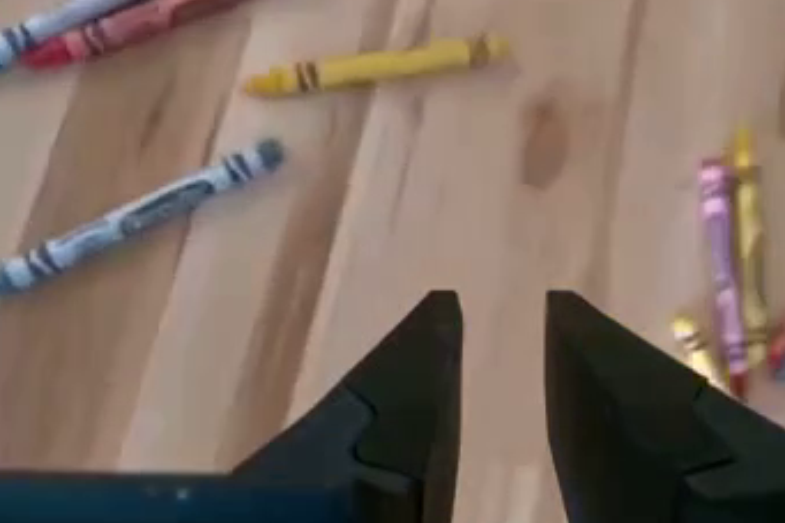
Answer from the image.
Would a robot that believes the greyish crayon at (254, 162) is further right than the yellow crayon at (452, 54) in this view be mistaken? yes
Which side of the yellow crayon at (452, 54), right or left from the camera's view, can a gripper come in from sideways with no risk of bumping the greyish crayon at (254, 162)? right
